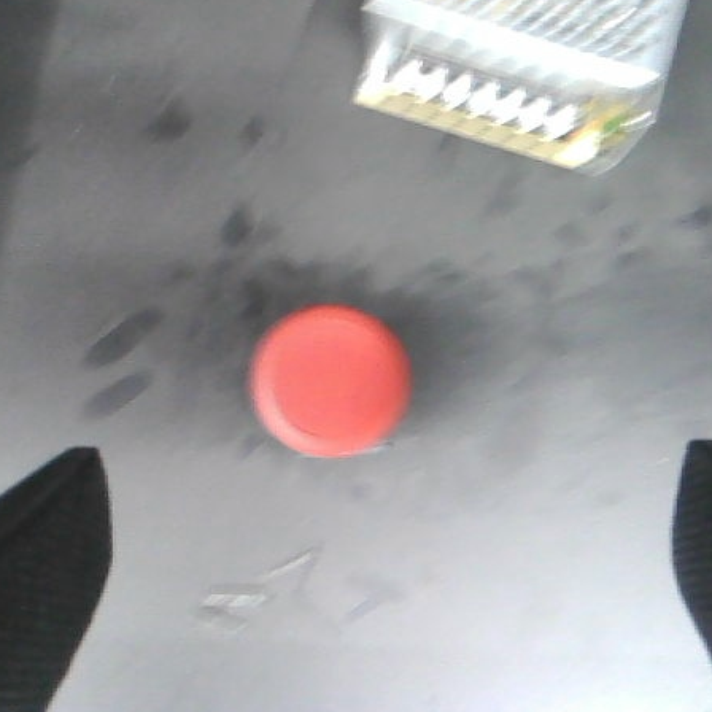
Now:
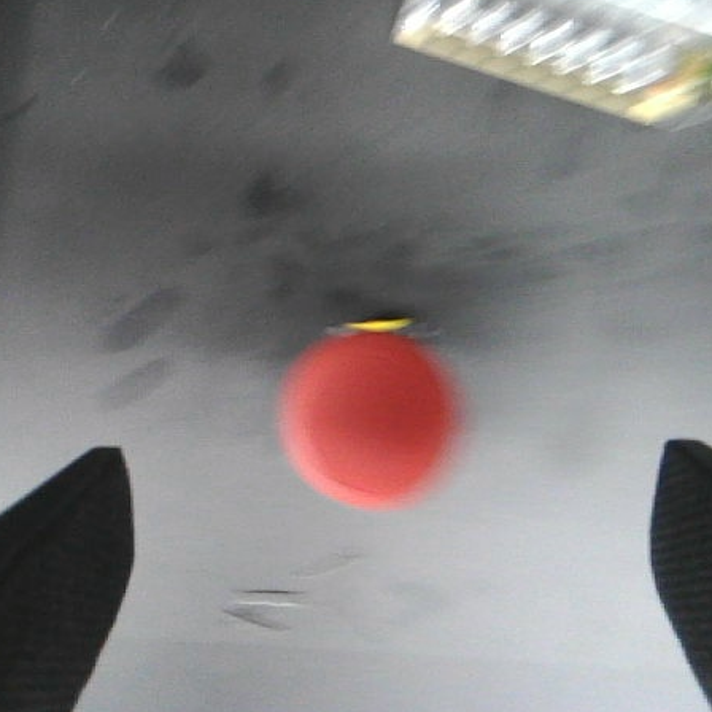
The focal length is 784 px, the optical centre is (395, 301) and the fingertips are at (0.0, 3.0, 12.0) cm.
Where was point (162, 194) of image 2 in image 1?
[147, 229]
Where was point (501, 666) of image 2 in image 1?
[452, 655]
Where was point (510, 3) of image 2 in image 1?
[449, 68]
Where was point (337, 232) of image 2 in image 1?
[303, 260]
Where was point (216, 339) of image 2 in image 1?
[192, 353]
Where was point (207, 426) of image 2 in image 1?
[182, 432]
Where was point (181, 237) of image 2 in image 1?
[163, 266]
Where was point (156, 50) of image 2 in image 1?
[146, 109]
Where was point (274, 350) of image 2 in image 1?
[245, 362]
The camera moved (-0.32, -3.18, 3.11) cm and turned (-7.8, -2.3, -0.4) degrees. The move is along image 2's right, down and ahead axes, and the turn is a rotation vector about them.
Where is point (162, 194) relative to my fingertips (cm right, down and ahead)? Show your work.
In image 1: (147, 229)
Lens distortion: small
Without the rotation = (147, 229) rotated by (7.8, 2.3, 0.4) degrees = (177, 119)
Disparity in y = 119 - 194 = -75 px
Pixels from centre = 119 - 301 = -182 px
Depth = (focal length × move down - pixels from centre × move ahead) / disparity = (784 × (-3.18) - (-182) × 3.11) / (-75) = (-2493.12 - (-566.02)) / (-75) = -1927.1 / (-75) = 25.7 cm
Right of the camera = (x - centre x) × depth / focal length = (162 - 395) × 25.7 / 784 = -7.6 cm
Down from the camera = (y - centre y) × depth / focal length = (194 - 301) × 25.7 / 784 = -3.5 cm
From the fingertips = (right, down, depth) - fingertips = (-7.6, -3.5, 25.7) - (0.0, 3.0, 12.0) = (-7.6, -6.5, 13.7) cm
Is that point where the fingertips would close? no
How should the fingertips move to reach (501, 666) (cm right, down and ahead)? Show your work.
In image 1: (452, 655)
Lens distortion: small
Without the rotation = (452, 655) rotated by (7.8, 2.3, 0.4) degrees = (478, 535)
Disparity in y = 535 - 666 = -131 px
Pixels from centre = 535 - 301 = 234 px
Depth = (focal length × move down - pixels from centre × move ahead) / disparity = (784 × (-3.18) - 234 × 3.11) / (-131) = (-2493.12 - 727.74) / (-131) = -3220.86 / (-131) = 24.6 cm
Right of the camera = (x - centre x) × depth / focal length = (501 - 395) × 24.6 / 784 = 3.3 cm
Down from the camera = (y - centre y) × depth / focal length = (666 - 301) × 24.6 / 784 = 11.5 cm
From the fingertips = (right, down, depth) - fingertips = (3.3, 11.5, 24.6) - (0.0, 3.0, 12.0) = (3.3, 8.5, 12.6) cm
Is that point where the fingertips would close? no
